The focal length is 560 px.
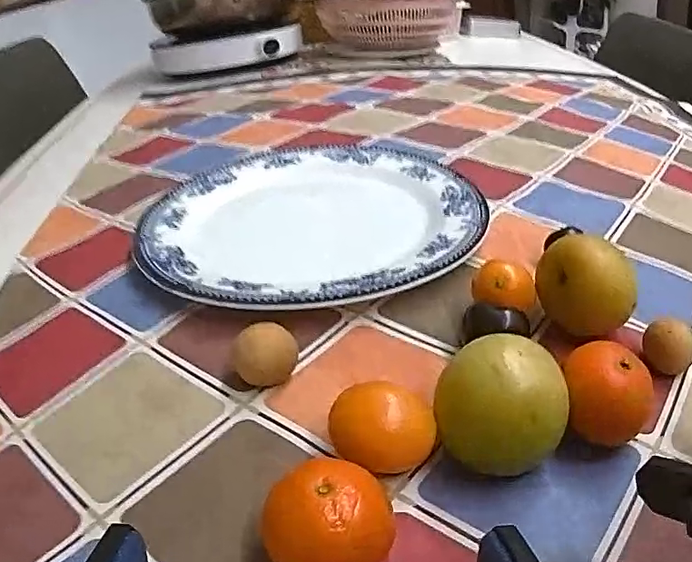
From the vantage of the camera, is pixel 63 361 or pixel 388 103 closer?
pixel 63 361

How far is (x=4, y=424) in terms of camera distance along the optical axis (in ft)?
0.717

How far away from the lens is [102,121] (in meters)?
0.660

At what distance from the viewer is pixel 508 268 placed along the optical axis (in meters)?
0.246

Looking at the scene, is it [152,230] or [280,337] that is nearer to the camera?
[280,337]

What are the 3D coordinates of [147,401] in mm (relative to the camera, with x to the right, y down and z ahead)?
(-86, 50, 227)

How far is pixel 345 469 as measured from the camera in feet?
0.508

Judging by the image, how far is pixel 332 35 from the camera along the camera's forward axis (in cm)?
83.2

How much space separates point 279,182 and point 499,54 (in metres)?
0.669

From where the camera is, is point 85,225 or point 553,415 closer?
point 553,415

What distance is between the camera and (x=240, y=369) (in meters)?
0.223

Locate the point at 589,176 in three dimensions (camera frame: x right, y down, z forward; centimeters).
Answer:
(19.5, -9.1, 41.8)

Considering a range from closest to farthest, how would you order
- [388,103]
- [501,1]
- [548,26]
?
[388,103], [548,26], [501,1]

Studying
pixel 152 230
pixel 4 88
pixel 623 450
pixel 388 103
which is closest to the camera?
pixel 623 450

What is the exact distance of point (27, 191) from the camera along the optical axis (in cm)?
47.7

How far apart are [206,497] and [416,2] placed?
0.760 metres

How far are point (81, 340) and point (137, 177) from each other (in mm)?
234

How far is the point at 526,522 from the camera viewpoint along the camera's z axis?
6.66 inches

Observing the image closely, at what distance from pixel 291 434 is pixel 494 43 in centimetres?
101.1

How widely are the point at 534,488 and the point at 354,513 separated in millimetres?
75

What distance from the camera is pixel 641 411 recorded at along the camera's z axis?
18.2cm

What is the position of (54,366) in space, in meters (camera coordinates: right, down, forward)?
(-0.146, 0.038, 0.252)

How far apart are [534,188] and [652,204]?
95 millimetres
